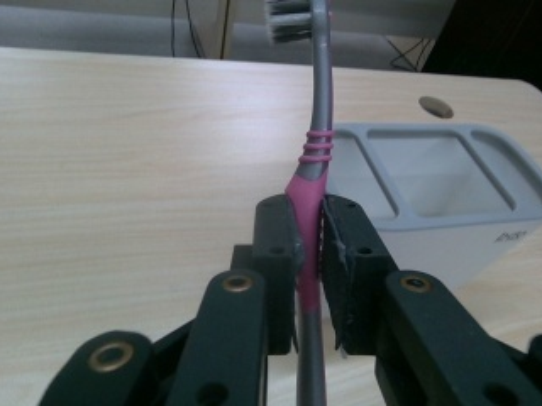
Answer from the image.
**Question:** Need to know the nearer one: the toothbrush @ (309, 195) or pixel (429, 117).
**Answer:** the toothbrush @ (309, 195)

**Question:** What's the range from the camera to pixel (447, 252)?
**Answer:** 0.210 m

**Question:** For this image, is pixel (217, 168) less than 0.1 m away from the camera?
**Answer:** no

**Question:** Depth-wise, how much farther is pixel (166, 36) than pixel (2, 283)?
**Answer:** 1.195 m

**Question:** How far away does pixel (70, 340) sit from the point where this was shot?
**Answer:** 0.212 m

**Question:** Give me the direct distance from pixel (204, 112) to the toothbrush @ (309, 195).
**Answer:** 0.289 m

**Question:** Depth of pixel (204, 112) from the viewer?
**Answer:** 0.373 m

